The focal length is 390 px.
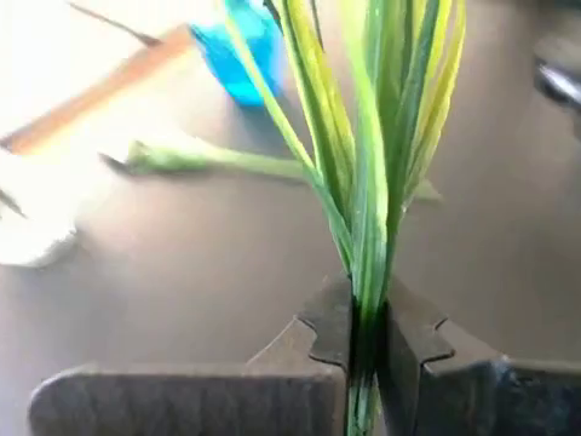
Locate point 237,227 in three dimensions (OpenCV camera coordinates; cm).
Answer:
(-4.3, 0.8, 32.8)

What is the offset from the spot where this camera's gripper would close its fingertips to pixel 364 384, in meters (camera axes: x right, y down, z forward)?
(-0.003, 0.018, -0.019)

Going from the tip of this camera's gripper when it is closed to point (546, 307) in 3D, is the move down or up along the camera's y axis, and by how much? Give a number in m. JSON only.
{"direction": "down", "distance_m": 0.042}

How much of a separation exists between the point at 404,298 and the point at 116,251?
0.296 m

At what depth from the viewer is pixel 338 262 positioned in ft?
0.979

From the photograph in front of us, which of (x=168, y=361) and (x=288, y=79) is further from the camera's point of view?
(x=288, y=79)

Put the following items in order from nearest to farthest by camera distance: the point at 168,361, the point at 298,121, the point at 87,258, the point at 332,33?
the point at 168,361 < the point at 87,258 < the point at 298,121 < the point at 332,33

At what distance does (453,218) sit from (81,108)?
1.318 feet

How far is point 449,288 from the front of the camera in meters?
0.274

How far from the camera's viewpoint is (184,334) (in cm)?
28.0

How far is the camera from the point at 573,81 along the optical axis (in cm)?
23.3

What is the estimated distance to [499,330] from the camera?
252mm

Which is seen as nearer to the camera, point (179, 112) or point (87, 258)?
point (87, 258)

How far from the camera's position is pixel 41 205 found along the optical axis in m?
0.369

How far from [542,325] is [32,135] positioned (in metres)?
0.498

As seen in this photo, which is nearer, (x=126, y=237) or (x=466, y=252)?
(x=466, y=252)

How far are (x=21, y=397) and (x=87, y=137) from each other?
25.0cm

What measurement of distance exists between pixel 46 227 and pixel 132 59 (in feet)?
0.797

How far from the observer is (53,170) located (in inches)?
15.48

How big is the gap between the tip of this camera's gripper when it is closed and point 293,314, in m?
0.178

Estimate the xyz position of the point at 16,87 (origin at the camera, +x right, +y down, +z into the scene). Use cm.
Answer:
(-31.4, -14.9, 47.7)

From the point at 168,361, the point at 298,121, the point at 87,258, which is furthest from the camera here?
the point at 298,121

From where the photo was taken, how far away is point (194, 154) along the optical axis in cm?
38.4

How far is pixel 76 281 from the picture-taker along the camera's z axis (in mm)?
317

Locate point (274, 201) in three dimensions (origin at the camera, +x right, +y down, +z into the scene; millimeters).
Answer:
(-13, -14, 339)

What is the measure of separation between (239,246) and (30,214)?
0.638 feet

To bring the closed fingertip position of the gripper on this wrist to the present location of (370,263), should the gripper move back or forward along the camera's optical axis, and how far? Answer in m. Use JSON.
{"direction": "back", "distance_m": 0.020}
